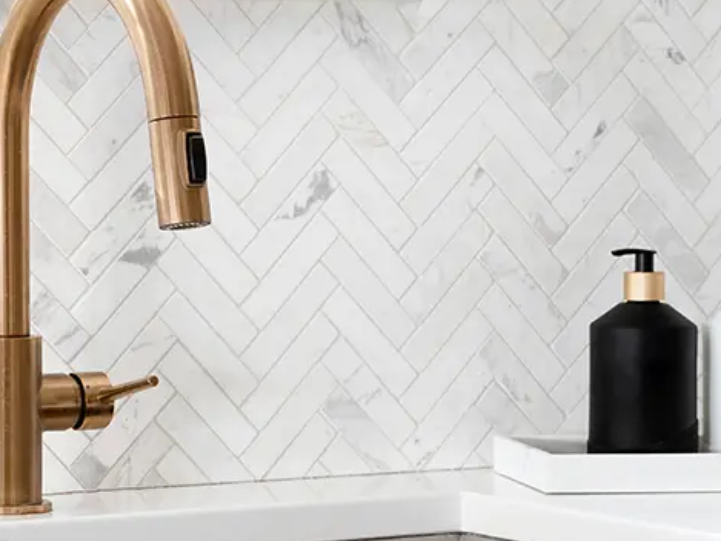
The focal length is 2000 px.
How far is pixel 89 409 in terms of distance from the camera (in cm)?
140

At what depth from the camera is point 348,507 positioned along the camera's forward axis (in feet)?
4.84

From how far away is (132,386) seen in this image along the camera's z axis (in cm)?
141

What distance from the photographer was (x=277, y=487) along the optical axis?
1.55 meters

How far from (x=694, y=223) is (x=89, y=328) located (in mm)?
552

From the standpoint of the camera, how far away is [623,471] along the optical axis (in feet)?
4.96

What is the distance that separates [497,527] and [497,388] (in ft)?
0.66

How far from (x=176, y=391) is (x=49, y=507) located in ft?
0.61

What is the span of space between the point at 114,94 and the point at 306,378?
278 mm

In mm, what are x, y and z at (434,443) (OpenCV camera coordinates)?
(61, 143, 1655)

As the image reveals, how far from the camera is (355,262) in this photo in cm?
162

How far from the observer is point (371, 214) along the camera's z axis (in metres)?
1.62

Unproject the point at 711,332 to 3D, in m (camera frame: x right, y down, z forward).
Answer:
(0.28, 0.05, 1.60)

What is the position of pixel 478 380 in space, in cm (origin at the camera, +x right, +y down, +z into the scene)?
(10, 9, 167)

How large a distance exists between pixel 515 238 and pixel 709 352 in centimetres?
19

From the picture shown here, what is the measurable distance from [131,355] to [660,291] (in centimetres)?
41

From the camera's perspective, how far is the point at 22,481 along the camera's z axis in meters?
1.38

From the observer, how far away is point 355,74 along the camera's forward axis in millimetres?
1612
